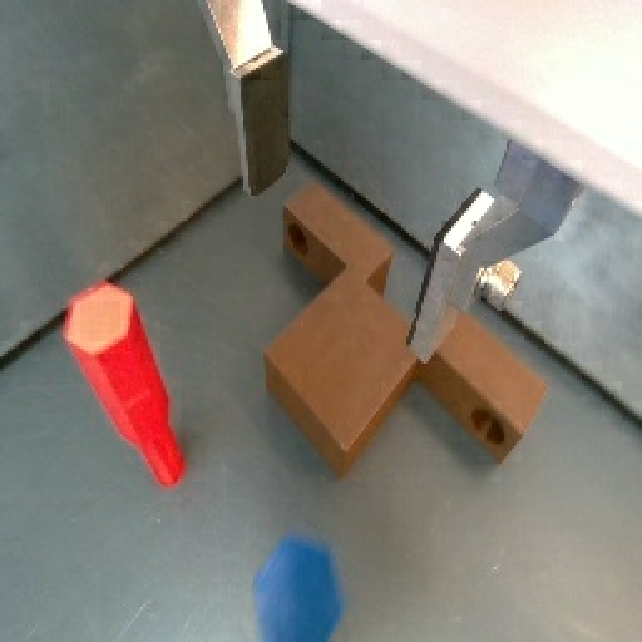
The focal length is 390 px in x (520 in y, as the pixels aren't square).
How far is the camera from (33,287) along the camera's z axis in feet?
0.773

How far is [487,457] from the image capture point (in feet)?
0.731

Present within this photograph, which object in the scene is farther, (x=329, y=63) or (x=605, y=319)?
(x=329, y=63)

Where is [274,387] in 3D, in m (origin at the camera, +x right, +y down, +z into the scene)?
(-0.022, 0.027, 0.224)

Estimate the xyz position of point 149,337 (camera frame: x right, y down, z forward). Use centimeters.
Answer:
(-10.4, 0.6, 24.8)

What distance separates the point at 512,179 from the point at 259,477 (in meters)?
0.164

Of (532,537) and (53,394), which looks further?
(53,394)

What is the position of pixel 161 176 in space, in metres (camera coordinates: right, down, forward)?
(-0.108, -0.079, 0.278)

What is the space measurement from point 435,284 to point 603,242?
0.189m

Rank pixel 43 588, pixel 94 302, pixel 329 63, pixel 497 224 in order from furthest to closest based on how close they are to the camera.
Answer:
pixel 329 63, pixel 43 588, pixel 94 302, pixel 497 224

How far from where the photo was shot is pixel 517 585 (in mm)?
192

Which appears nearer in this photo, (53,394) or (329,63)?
(53,394)

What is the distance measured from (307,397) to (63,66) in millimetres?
215

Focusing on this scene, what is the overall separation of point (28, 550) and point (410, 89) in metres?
0.319

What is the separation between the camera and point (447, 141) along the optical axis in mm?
282

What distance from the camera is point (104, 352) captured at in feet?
0.415

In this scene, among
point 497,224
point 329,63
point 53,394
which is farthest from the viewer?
point 329,63

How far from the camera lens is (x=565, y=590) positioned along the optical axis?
0.631 feet

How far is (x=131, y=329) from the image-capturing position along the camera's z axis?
133 millimetres

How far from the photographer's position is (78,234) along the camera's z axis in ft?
0.817

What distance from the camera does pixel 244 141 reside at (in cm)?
15.9

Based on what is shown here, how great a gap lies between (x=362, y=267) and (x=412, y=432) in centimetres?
8.1

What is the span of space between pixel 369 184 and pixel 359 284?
9.7 cm
